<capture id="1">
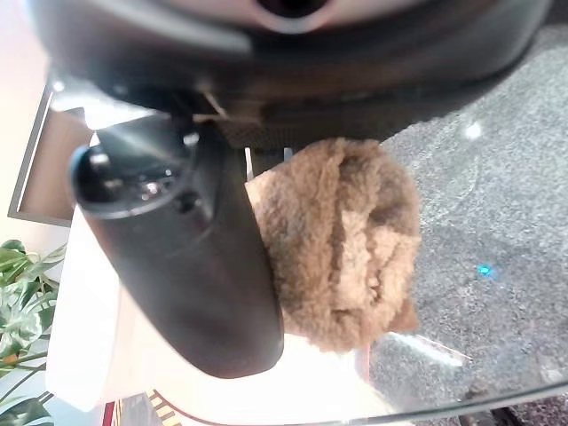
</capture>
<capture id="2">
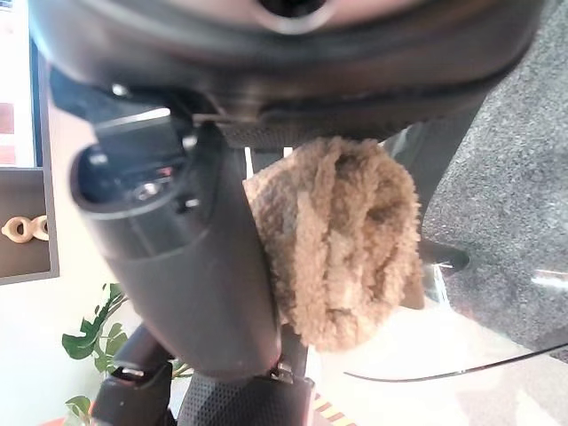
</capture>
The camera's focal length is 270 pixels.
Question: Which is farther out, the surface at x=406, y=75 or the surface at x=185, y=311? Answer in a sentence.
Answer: The surface at x=185, y=311 is farther.

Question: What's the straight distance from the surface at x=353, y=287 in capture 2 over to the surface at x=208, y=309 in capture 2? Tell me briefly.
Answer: Best guess: 4.5 centimetres.

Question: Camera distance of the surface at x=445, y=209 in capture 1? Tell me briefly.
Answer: 44.0 centimetres or so.

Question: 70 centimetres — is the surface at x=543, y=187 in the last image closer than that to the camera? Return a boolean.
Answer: True

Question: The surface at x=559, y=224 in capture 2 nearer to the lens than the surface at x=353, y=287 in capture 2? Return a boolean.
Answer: False

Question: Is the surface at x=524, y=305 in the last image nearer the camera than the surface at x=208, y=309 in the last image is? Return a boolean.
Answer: False

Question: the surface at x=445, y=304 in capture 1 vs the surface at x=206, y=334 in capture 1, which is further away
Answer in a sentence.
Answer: The surface at x=445, y=304 in capture 1 is further.

